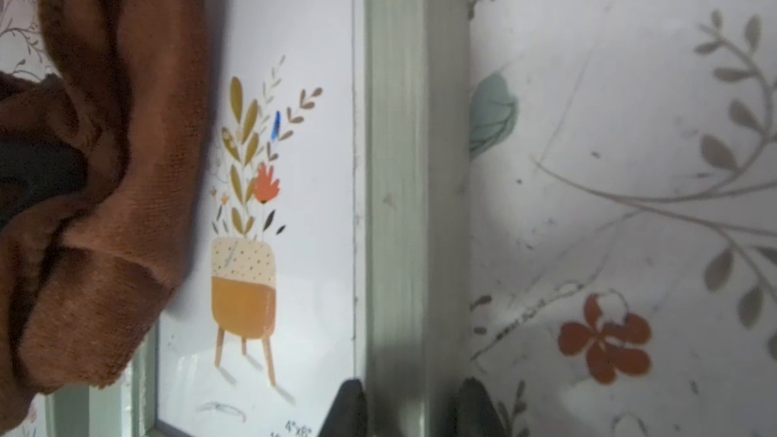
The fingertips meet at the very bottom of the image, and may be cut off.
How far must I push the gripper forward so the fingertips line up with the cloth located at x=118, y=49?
7.2 centimeters.
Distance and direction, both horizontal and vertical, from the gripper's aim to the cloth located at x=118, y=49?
Left by 9.2 centimeters; up by 5.7 centimeters.
